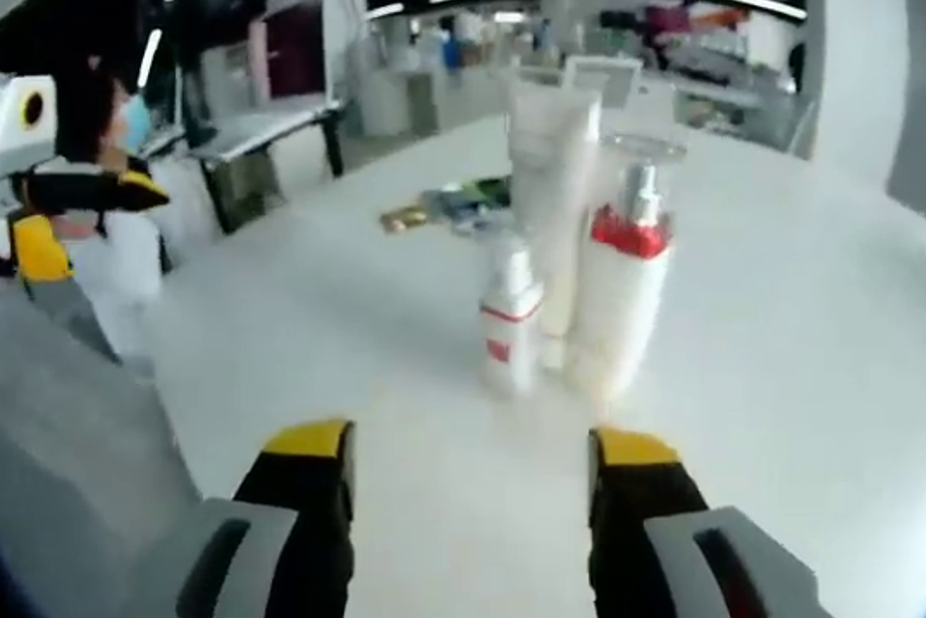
(1) how far away is the small white bottle at (x=513, y=295) from the camera in this shot
(Unit: cm) Just the number.
Solution: 18.0
(2) Quick check: width of the small white bottle at (x=513, y=295), in cm? Just the number.
Solution: 3.1
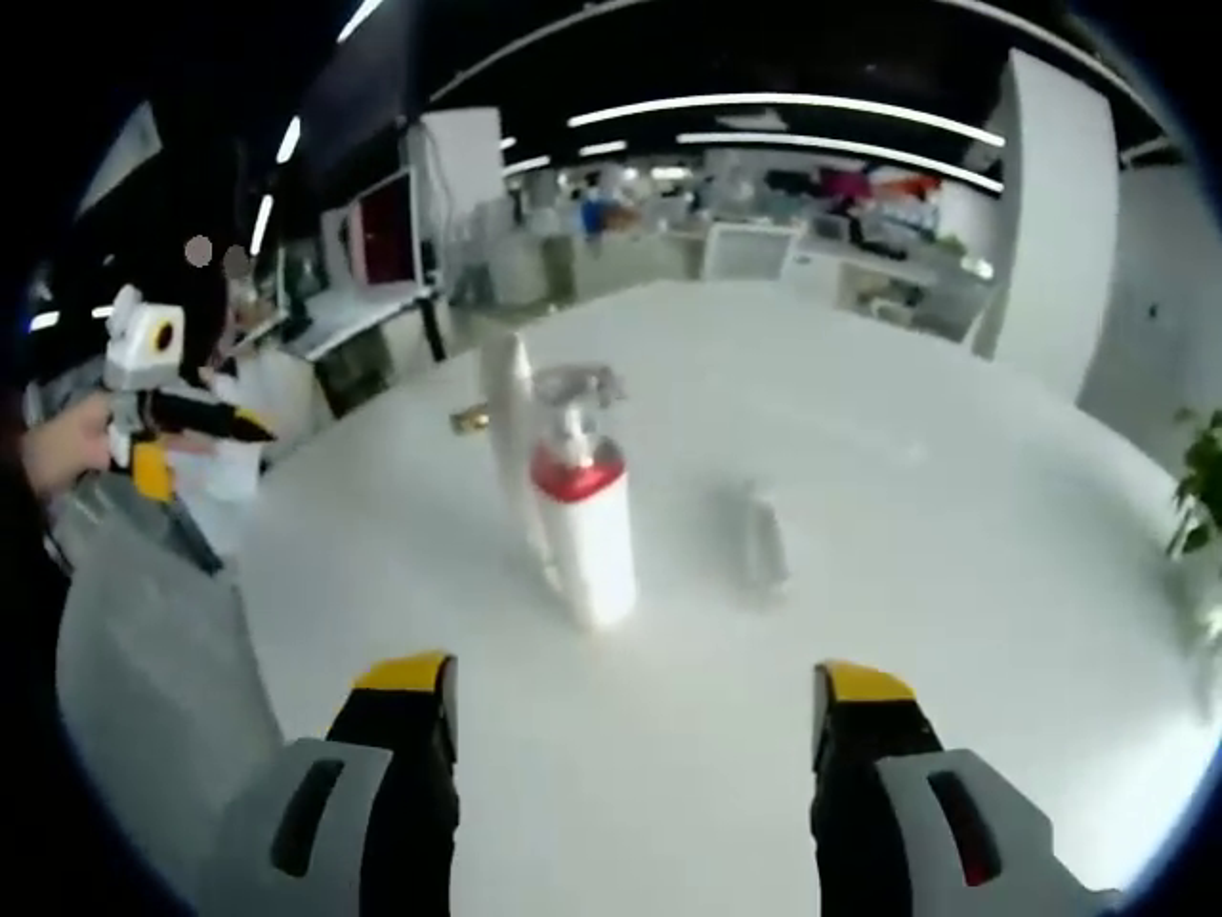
(3) how far away is the tall bottle at (x=579, y=469) from the camera in this shot
(Unit: cm) Just the number.
Solution: 17.6
(4) Quick check: width of the tall bottle at (x=579, y=469), in cm? Just the number.
Solution: 4.2
